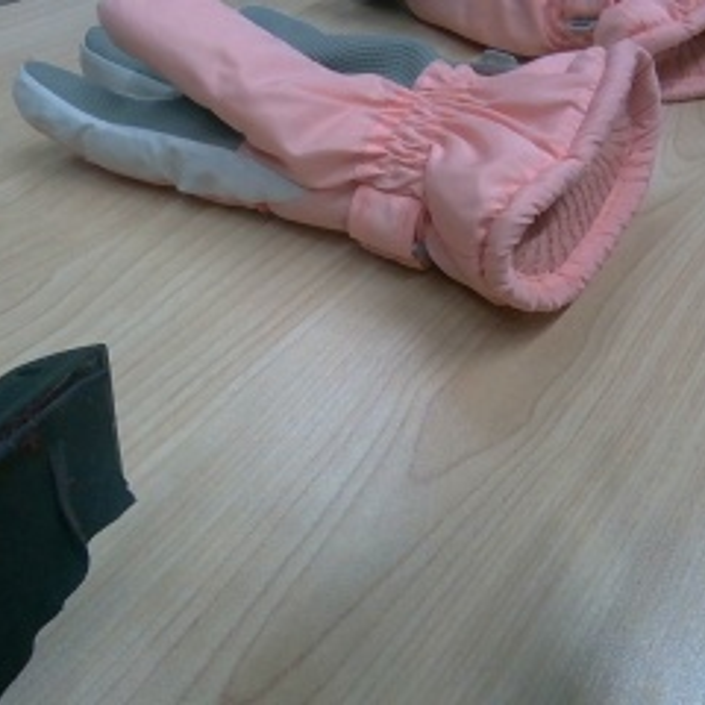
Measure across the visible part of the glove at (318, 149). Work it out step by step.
True size ≈ 20.4 cm
Opposite edges: (30, 121), (647, 183)
Size in the image = sqrt((647 - 30)^2 + (183 - 121)^2) = 620 px
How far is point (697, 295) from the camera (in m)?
0.185
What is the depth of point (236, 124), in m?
0.192
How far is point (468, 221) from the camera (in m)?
0.154
